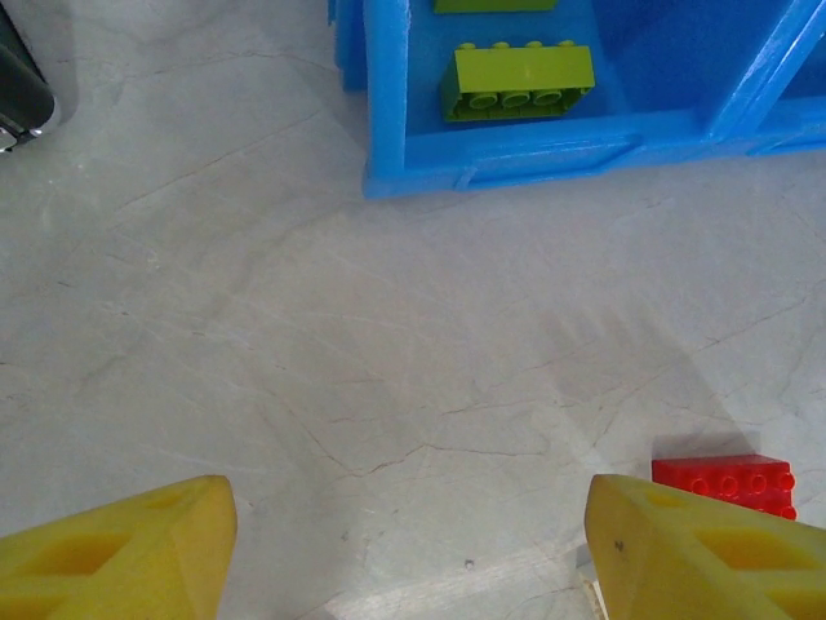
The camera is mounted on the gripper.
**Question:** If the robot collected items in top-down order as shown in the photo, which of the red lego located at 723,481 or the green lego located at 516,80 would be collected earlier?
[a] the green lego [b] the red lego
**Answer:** a

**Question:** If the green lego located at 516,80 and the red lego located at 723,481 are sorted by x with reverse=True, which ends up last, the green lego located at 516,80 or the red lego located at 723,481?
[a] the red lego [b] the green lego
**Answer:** b

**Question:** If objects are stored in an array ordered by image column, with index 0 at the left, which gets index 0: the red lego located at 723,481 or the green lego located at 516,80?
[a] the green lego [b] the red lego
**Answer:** a

